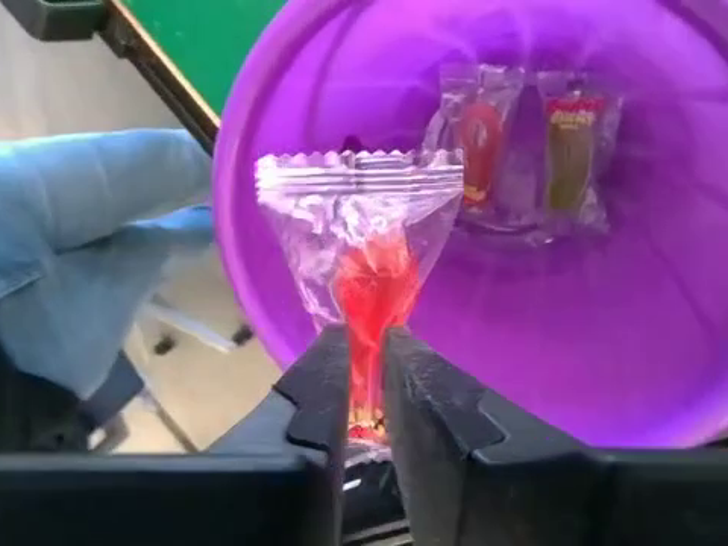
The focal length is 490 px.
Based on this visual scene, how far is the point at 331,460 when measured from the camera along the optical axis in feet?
0.205

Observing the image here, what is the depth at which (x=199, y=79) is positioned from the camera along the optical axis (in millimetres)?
304

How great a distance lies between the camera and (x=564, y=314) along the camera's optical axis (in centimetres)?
20.7

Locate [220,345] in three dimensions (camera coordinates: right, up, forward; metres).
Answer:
(-0.463, -0.231, 1.559)

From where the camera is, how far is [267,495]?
0.034m

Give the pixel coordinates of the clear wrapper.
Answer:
(363, 352)

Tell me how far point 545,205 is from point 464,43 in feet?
0.278

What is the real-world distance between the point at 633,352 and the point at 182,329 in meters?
1.585

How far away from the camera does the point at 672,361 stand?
15.3cm

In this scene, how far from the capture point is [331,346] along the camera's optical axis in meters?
0.092

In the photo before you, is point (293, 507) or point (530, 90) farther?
point (530, 90)

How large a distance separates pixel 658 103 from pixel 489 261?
0.328 ft

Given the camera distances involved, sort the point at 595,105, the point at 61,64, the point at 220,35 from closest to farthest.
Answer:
the point at 595,105 → the point at 220,35 → the point at 61,64

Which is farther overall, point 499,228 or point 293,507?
point 499,228

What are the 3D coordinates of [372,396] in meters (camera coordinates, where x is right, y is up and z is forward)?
(0.001, -0.026, 0.107)

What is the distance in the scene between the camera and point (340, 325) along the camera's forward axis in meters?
0.104

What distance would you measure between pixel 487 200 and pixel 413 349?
17.8cm

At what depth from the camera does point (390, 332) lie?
101 millimetres
